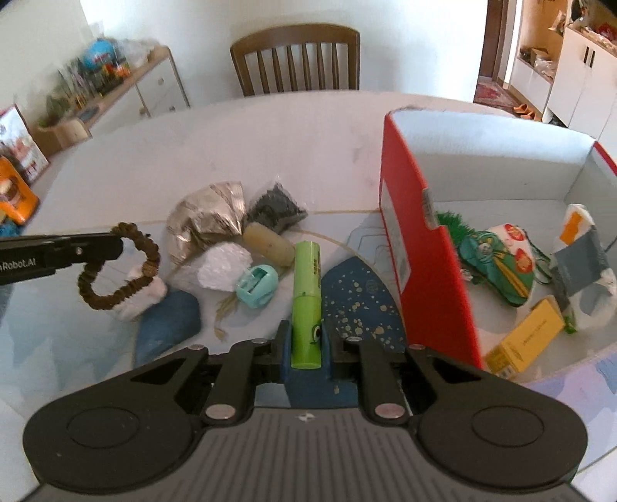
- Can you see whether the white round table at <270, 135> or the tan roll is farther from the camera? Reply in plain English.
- Comparing the white round table with the tan roll, the object at greater depth is the white round table.
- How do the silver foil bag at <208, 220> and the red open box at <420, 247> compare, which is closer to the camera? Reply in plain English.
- When the silver foil bag at <208, 220> and the red open box at <420, 247> are compared by distance to the camera, the closer is the red open box.
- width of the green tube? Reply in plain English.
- The true width of the green tube is 1.6 cm.
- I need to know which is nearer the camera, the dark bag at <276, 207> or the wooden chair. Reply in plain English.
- For the dark bag at <276, 207> versus the wooden chair, closer to the camera is the dark bag.
